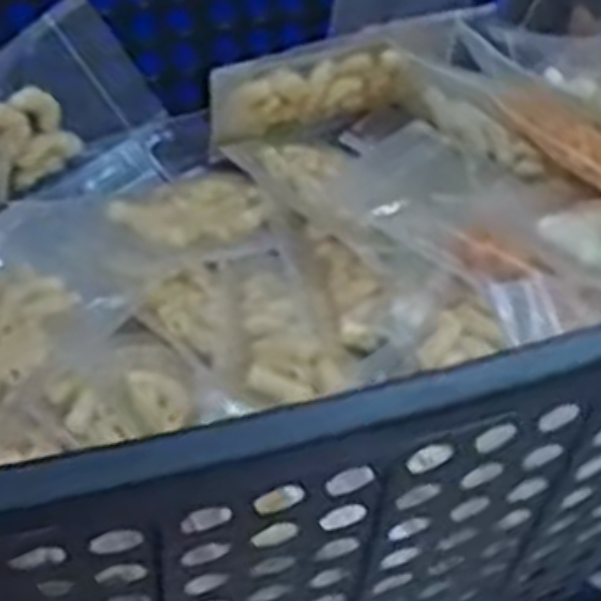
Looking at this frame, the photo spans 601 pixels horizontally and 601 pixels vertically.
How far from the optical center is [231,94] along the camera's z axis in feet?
2.340

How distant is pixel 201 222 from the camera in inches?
26.19

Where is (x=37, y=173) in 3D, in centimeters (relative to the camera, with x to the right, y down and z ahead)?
(-15.0, -7.3, 72.9)

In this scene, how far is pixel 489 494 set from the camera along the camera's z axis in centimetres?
40.7

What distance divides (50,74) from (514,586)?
1.274 feet

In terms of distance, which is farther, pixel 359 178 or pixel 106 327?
pixel 359 178

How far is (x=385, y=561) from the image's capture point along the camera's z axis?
1.389 feet

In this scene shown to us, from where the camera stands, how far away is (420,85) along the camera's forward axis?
0.746 meters

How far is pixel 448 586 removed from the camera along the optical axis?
0.473 meters

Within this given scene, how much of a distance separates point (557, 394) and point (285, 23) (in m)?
0.428

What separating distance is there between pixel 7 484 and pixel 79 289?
325 mm

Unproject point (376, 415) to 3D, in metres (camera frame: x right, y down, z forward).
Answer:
(0.019, 0.029, 0.316)

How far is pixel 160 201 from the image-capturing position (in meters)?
0.672

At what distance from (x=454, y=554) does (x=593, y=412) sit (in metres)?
0.090

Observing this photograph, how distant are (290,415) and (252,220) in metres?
0.391

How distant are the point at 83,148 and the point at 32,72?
0.056m

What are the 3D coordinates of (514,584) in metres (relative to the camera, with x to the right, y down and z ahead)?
(0.086, 0.114, 0.502)

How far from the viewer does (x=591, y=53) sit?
71.1 cm

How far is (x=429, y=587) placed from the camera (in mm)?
465
